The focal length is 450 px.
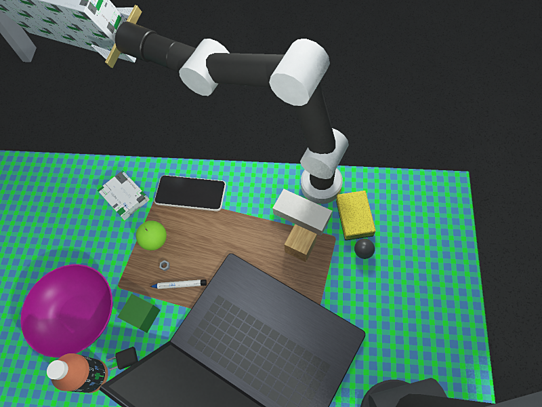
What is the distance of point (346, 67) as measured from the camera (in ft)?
7.19

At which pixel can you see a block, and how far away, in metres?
[139,313], 0.880 metres

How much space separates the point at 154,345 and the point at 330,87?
1.59 metres

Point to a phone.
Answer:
(190,192)

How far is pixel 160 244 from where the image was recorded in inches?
37.81

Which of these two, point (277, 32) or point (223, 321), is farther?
point (277, 32)

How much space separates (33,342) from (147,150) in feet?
4.22

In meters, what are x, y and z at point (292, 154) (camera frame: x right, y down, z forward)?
(0.096, -0.220, 2.001)

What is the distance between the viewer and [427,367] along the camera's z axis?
0.86m

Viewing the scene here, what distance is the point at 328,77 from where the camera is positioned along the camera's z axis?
217.1 cm

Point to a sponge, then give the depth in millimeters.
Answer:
(355, 215), 965 millimeters

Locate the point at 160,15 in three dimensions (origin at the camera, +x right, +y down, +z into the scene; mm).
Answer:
(-593, -1009, 2408)

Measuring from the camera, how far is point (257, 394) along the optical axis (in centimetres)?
84.3

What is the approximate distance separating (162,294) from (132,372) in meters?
0.21

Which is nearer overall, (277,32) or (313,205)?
(313,205)

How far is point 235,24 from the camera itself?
2.35 m

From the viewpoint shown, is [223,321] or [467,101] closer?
[223,321]

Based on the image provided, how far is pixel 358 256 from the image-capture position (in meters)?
0.93

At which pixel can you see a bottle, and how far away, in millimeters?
(77,373), 777 millimeters

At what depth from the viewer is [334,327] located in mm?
886

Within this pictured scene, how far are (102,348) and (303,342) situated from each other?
406mm
